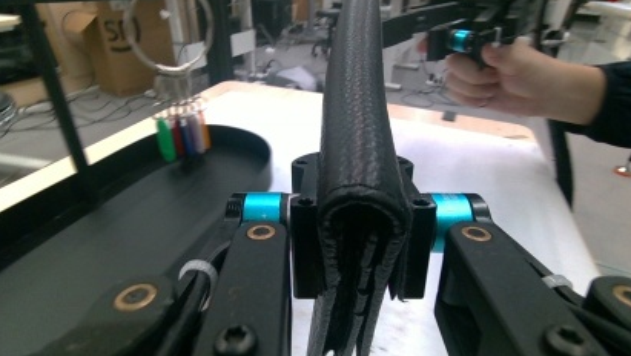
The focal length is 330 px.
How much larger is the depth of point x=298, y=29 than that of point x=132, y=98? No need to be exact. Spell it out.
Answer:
one hundred thirty-seven centimetres
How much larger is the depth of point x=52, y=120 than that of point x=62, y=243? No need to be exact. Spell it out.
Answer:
one hundred sixty-six centimetres
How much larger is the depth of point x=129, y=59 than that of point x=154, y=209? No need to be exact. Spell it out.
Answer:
one hundred eighty-nine centimetres
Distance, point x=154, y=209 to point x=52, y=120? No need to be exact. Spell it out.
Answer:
two hundred fifteen centimetres
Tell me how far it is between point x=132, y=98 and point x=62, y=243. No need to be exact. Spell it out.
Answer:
two hundred thirty-three centimetres
